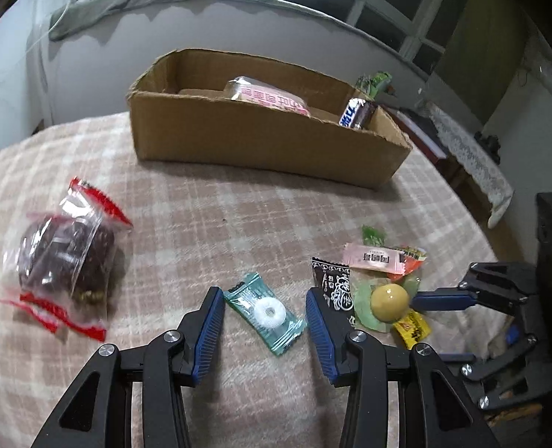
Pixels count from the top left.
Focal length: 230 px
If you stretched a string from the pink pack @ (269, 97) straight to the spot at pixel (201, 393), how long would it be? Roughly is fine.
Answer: Roughly 24 centimeters in a straight line.
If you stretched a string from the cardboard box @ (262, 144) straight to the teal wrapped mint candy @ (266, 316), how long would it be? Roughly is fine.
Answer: Roughly 12 centimeters in a straight line.
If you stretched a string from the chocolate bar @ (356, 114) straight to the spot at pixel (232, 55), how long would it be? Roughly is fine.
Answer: Roughly 17 centimeters in a straight line.
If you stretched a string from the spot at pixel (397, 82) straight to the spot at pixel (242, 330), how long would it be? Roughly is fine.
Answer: Roughly 116 centimeters in a straight line.
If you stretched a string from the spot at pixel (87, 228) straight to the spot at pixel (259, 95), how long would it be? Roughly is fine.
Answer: Roughly 19 centimeters in a straight line.
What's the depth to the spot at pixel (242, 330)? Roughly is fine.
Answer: Depth: 11 centimeters.
